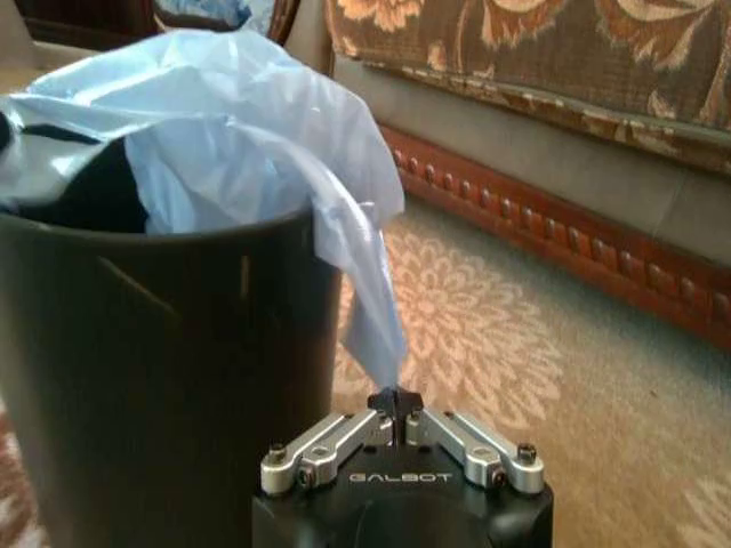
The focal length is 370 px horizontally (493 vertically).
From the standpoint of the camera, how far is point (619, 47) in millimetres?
459

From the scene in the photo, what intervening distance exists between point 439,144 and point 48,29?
177.2cm

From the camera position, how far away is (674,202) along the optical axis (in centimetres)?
53.1

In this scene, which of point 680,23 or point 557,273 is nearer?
point 680,23

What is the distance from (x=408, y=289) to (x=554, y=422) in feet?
0.943

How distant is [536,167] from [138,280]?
0.629 meters

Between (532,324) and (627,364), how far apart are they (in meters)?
0.152

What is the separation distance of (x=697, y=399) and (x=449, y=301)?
0.393 meters

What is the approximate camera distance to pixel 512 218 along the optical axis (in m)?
0.666

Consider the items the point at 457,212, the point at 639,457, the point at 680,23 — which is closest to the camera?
the point at 680,23

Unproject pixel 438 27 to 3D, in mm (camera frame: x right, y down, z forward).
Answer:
(111, -302, 591)

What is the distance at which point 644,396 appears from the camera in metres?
0.559

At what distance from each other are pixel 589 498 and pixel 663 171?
14.33 inches

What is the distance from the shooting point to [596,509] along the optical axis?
0.411m

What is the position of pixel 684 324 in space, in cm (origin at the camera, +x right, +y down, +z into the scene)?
(46.8, 4.9, 54.6)

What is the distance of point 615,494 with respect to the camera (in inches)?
16.87

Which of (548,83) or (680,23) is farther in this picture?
(548,83)

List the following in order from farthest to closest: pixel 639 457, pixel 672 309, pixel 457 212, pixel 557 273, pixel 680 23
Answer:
pixel 557 273, pixel 457 212, pixel 672 309, pixel 639 457, pixel 680 23

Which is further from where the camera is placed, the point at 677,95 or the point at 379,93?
the point at 379,93

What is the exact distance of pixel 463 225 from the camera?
91.6cm

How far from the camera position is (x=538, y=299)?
72.0 cm

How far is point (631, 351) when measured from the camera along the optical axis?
637mm

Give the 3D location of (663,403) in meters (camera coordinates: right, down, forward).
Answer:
(0.442, 0.139, 0.554)
